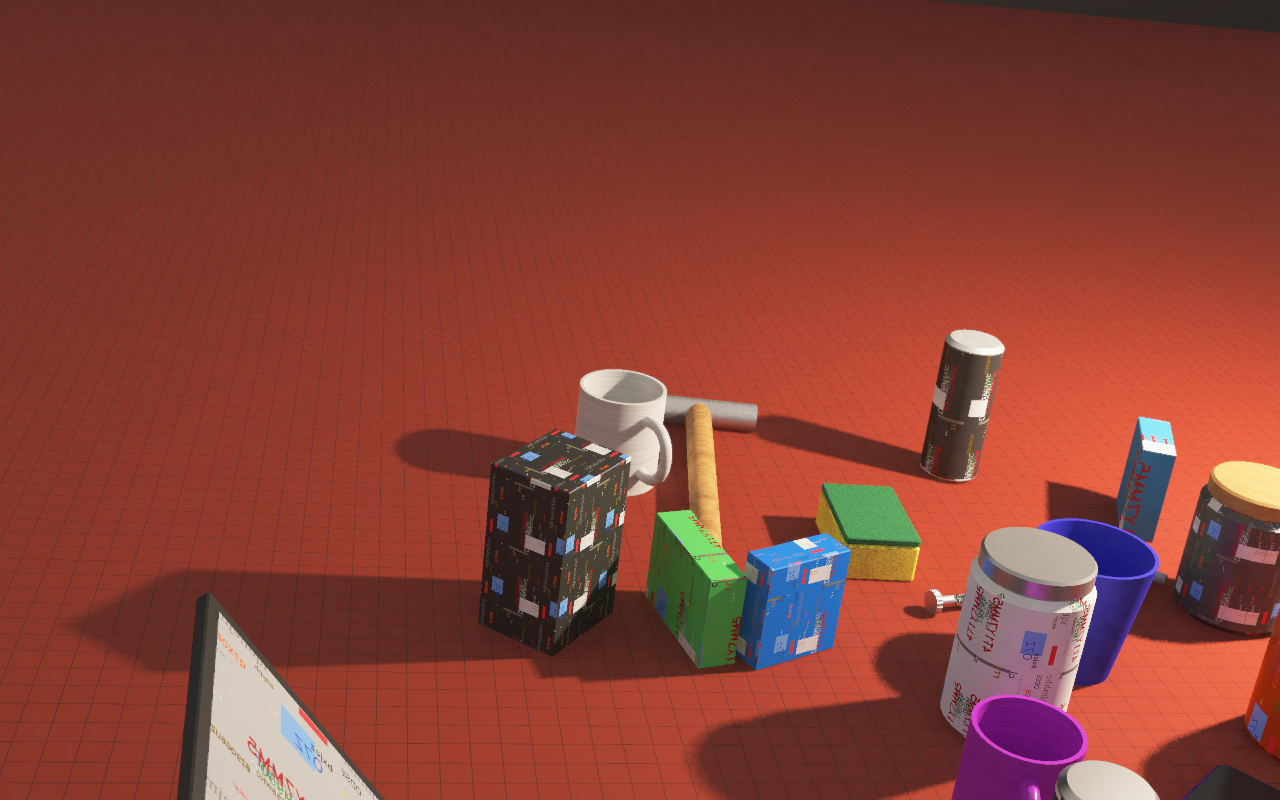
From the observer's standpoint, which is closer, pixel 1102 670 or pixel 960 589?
pixel 1102 670

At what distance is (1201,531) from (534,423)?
59.0 centimetres

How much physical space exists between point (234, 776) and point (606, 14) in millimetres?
2940

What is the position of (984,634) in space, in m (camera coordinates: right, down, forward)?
(0.227, 0.154, 1.023)

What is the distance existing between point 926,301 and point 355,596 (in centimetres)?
97.6

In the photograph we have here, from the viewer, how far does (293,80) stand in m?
2.567

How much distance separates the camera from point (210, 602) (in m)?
0.792

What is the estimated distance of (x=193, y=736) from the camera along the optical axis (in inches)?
27.16

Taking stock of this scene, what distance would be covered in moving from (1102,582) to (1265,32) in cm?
375.0

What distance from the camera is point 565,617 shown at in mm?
1093

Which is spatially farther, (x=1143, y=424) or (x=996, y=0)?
(x=996, y=0)

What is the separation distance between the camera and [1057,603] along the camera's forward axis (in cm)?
100.2

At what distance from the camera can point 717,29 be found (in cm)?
343.8

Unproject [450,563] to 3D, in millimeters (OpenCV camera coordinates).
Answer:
(-146, 126, 1197)

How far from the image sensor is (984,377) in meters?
1.385

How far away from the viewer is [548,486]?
105.0 centimetres

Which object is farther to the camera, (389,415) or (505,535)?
(389,415)
